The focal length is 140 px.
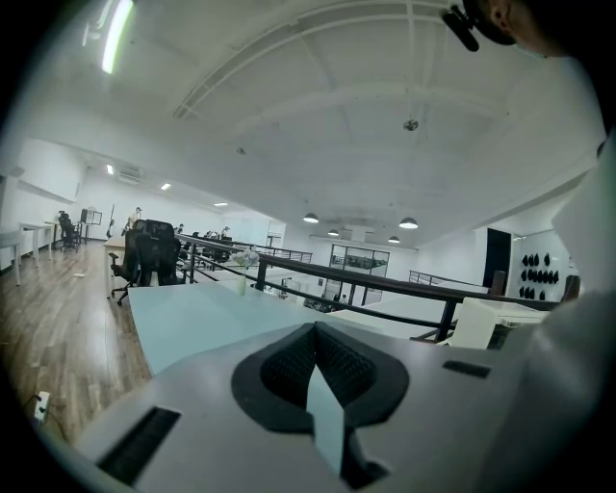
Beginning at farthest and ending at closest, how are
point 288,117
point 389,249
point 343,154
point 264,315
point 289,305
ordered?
1. point 389,249
2. point 343,154
3. point 288,117
4. point 289,305
5. point 264,315

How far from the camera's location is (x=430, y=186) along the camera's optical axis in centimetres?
299.1

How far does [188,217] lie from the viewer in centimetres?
540.6

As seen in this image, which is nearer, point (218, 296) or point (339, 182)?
point (218, 296)

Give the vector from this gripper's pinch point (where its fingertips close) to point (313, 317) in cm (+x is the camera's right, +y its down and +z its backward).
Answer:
(1.0, 34.8, -69.3)

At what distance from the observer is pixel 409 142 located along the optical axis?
211.5cm

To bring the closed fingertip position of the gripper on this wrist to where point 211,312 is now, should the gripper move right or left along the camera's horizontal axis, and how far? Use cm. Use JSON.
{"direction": "left", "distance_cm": 48.4}

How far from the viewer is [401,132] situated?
6.452ft

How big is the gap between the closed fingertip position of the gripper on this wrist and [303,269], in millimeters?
919

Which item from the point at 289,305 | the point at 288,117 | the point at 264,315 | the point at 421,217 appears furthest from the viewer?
the point at 421,217

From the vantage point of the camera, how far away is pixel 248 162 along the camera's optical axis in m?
3.455

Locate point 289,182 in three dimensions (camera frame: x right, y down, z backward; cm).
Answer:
(-69.1, -218.4, -449.5)

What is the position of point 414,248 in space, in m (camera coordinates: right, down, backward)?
(4.954, 0.004, -6.059)

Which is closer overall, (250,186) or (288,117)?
(288,117)

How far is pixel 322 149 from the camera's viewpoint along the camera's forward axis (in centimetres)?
293.1

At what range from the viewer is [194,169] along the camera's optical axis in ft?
8.554

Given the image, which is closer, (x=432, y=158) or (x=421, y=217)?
(x=432, y=158)

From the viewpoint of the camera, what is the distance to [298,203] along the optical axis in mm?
5520

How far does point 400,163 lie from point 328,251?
18.006 feet

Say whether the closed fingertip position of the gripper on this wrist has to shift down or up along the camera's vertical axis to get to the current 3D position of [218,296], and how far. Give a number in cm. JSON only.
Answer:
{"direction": "down", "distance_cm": 23.9}

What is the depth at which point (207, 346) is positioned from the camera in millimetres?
372

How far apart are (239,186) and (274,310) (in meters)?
3.942

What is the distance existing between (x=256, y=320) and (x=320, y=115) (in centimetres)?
312.8

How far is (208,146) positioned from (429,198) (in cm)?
608.8

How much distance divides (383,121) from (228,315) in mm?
3298

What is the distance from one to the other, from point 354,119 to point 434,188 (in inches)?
109.83

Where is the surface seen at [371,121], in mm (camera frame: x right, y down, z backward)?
(1073, -2251, -1969)
